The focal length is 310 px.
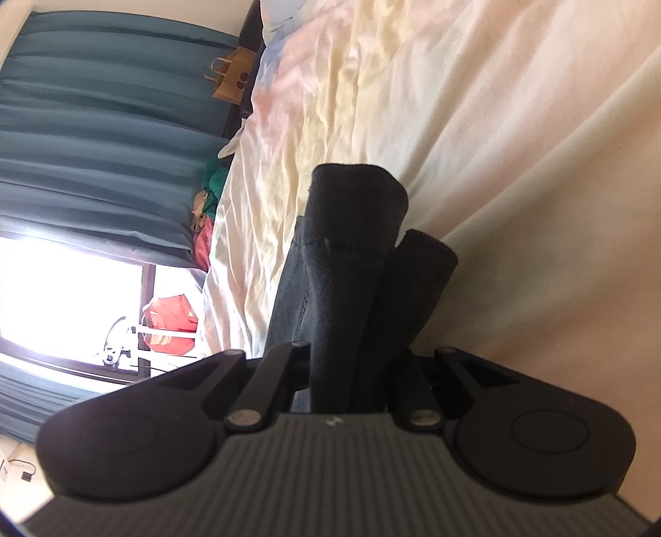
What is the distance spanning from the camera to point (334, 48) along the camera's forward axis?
0.331m

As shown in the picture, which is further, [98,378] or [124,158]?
[98,378]

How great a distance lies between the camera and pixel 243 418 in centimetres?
5.6

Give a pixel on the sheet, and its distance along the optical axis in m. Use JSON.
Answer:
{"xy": [517, 124], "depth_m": 0.114}

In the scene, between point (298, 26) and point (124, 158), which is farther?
point (124, 158)

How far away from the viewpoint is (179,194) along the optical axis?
152.3 centimetres

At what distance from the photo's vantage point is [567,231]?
0.303 ft

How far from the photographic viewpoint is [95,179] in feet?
4.177

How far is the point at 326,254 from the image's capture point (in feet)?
0.273

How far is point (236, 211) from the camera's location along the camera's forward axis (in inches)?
23.93

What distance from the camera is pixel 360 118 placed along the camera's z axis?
259mm

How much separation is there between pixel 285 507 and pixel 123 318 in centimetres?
169.5

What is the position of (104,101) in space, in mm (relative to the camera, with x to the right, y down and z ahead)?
(-1309, -880, 1193)

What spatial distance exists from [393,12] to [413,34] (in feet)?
0.201

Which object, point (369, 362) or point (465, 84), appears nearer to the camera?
point (369, 362)

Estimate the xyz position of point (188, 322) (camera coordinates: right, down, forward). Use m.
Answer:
(-0.748, 0.324, 1.404)

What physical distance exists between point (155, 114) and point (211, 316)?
139.7 cm

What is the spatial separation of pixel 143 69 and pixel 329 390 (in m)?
1.959
